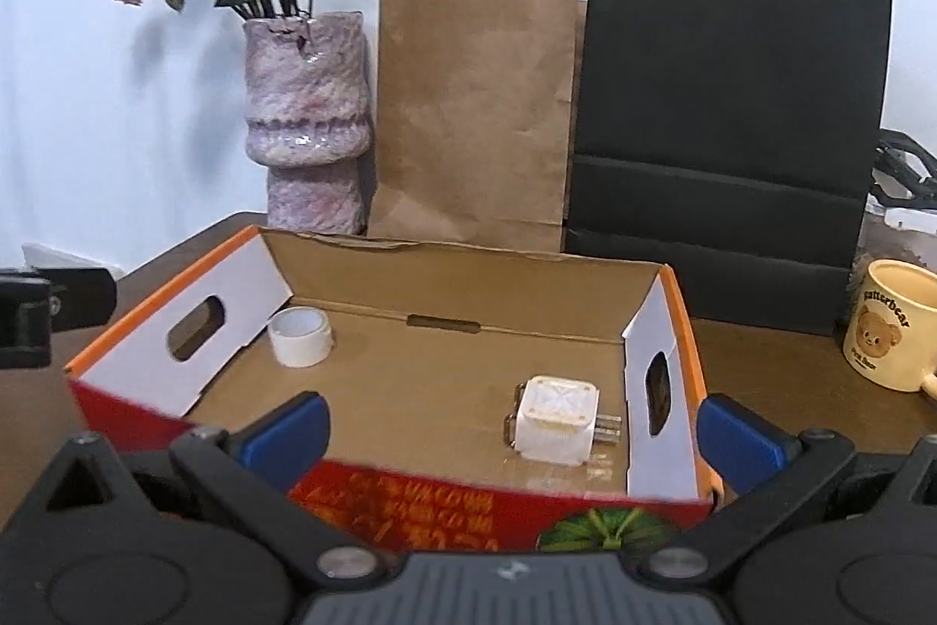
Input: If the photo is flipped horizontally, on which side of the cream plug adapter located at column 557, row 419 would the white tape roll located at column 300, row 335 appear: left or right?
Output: Right
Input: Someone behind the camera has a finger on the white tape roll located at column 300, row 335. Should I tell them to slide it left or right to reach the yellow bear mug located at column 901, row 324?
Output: Right
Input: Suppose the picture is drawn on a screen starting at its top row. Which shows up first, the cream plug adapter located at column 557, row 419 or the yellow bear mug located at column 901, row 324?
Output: The yellow bear mug
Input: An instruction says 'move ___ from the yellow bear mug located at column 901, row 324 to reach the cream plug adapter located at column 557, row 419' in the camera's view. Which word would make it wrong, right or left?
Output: Right
